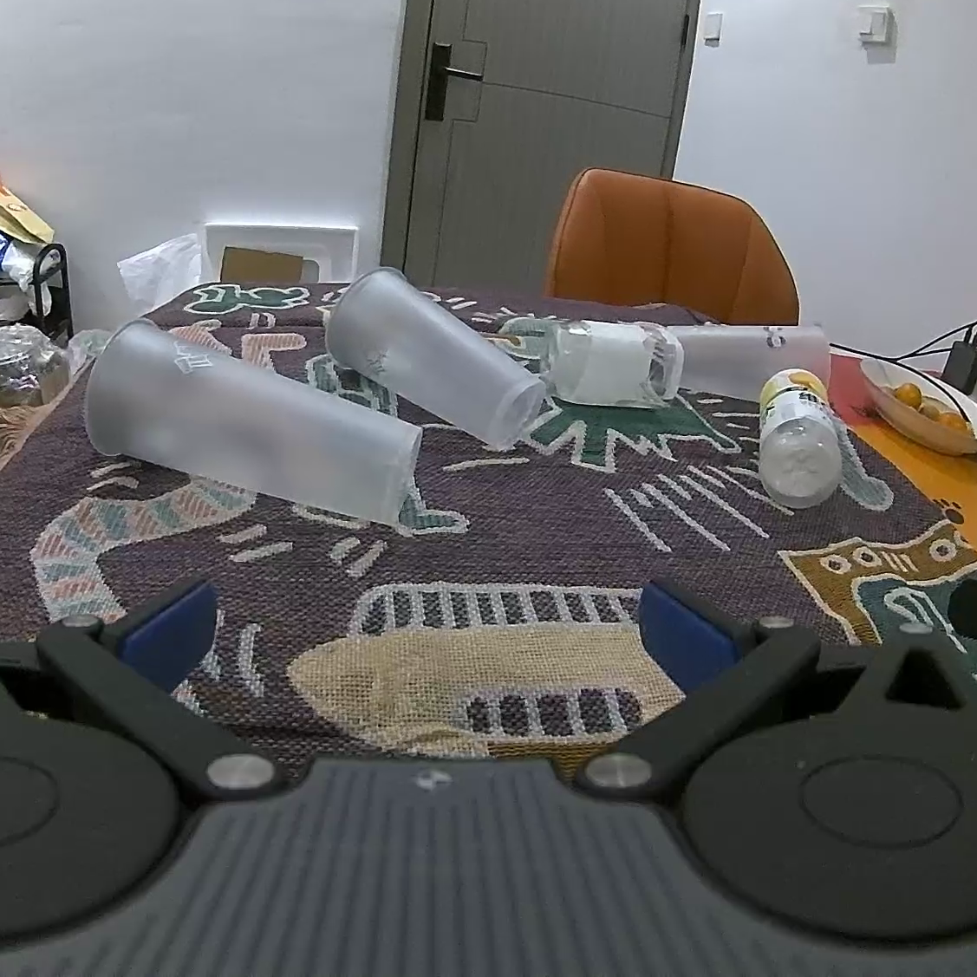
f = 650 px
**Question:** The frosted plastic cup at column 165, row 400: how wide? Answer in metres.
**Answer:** ~0.065 metres

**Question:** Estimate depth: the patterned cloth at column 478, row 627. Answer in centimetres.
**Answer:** ~28.4 centimetres

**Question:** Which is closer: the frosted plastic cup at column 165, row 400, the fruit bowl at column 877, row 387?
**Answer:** the frosted plastic cup

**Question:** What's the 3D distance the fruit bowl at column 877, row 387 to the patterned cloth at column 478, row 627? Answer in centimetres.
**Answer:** ~55.0 centimetres

